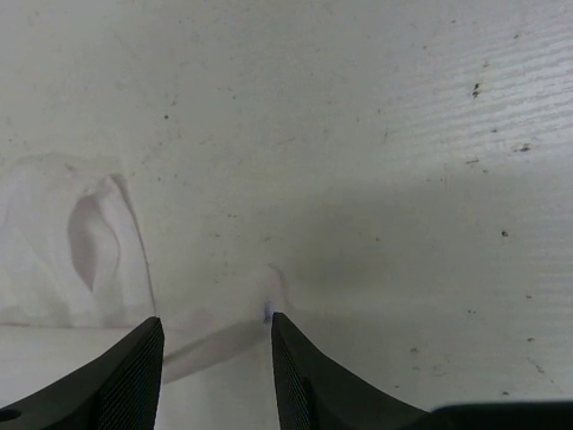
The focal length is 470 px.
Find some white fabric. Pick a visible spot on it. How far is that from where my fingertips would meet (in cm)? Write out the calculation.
Where the fingertips would meet: at (216, 326), depth ≈ 14.9 cm
White fabric: at (52, 256), depth ≈ 21.2 cm
Forward = object depth - fingertip depth = 21.2 - 14.9 = 6.3 cm
Right of the fingertips ≈ -7.7 cm
Down from the fingertips ≈ -2.4 cm
Straight-line distance = √(forward² + right² + down²) = √(6.3² + (-7.7)² + (-2.4)²) = 10.2 cm
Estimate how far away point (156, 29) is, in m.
0.169
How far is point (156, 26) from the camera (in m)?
0.169
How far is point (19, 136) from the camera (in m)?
0.211
